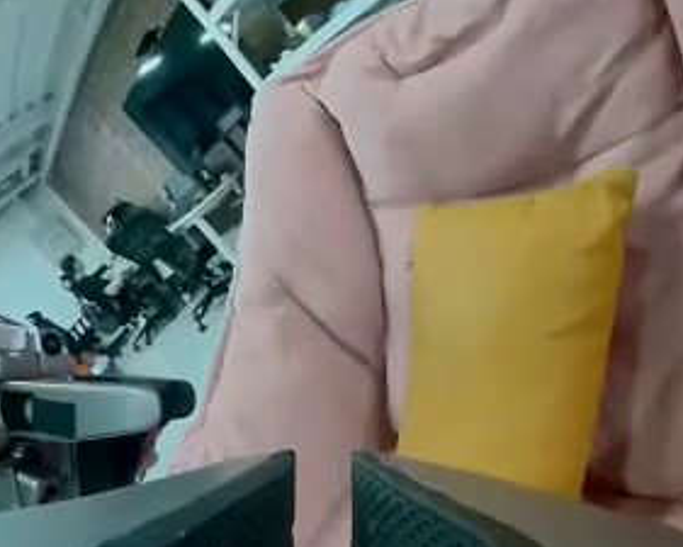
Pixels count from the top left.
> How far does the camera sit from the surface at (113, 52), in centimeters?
252.8 cm
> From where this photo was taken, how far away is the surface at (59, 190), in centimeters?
444.0 cm
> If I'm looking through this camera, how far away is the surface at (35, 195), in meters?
4.101 m
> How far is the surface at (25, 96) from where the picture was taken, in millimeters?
2818 mm
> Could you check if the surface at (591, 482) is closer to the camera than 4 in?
No
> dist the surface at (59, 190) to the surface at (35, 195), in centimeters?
39.0 cm
